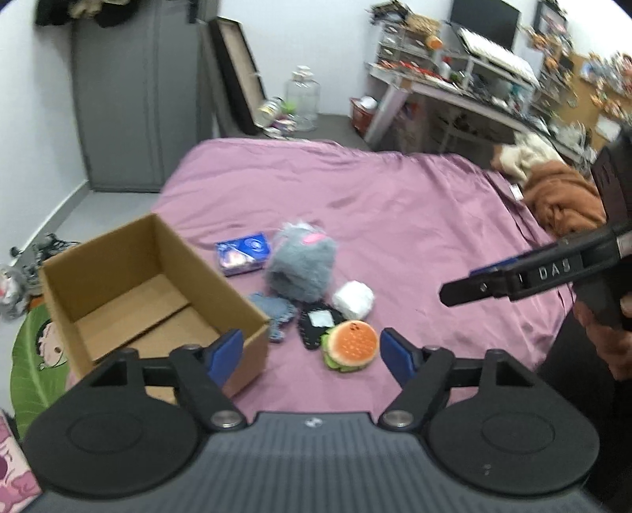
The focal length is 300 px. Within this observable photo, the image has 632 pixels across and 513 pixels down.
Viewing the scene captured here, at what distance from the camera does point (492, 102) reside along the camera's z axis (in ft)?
2.76

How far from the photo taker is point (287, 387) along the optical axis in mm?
281

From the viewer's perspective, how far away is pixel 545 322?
0.38 m

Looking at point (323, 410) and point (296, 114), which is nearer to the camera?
point (323, 410)

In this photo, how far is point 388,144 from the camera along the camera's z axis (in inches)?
41.88

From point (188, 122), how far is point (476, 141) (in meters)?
1.25

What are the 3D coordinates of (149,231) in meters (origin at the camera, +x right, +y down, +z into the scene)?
(-0.193, -0.037, 0.307)

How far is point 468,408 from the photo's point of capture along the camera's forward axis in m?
0.06

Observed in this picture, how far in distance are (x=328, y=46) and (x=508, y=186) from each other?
33.61 inches

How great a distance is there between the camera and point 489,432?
48 millimetres

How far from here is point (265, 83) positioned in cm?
105.1

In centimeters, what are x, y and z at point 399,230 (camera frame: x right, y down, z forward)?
(15.0, -5.7, 49.4)

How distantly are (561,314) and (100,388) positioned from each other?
618 millimetres

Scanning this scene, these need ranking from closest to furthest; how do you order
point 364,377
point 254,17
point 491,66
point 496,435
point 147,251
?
point 496,435, point 364,377, point 147,251, point 491,66, point 254,17

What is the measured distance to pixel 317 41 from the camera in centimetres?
92.6

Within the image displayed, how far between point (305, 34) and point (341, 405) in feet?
4.03

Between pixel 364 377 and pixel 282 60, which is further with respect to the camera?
pixel 282 60

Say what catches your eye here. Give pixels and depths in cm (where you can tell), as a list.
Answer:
- burger plush [350, 345]: 29.4 cm
- brown blanket [561, 197]: 54.1 cm
- water jug [302, 99]
- white label [318, 322]: 32.7 cm
- grey fluffy plush [302, 266]: 31.8 cm
- desk [454, 91]: 65.2 cm
